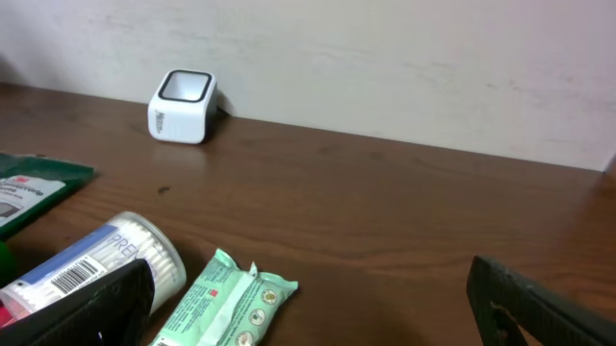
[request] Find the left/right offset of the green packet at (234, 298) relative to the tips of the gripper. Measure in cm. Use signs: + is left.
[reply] +5.6
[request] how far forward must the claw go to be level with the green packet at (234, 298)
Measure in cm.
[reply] 10.7
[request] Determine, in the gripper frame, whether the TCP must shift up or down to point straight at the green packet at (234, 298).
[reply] down
